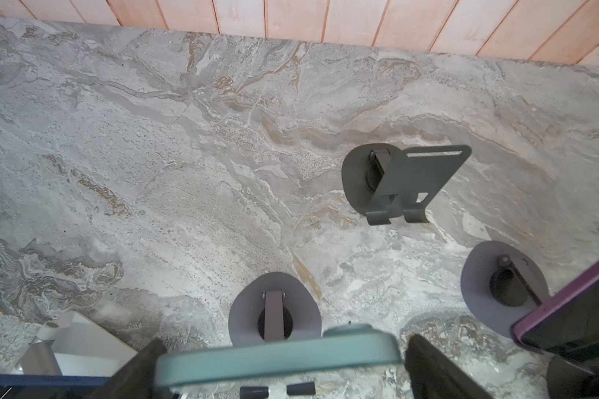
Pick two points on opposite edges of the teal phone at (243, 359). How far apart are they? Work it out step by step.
Real size ≈ 6.5 cm
Edges: (155, 370), (397, 341)
Size in pixels = √((397 - 155)² + (370 - 341)²) = 244 px
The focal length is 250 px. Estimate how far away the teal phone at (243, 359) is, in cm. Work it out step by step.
Distance = focal length × real size / size in pixels = 250 × 6.5 / 244 = 6.7 cm
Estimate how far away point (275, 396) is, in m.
0.218
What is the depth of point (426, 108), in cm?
29.7
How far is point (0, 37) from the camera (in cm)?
31.7
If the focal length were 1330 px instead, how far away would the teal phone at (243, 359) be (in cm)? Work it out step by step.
Distance = focal length × real size / size in pixels = 1330 × 6.5 / 244 = 35.4 cm
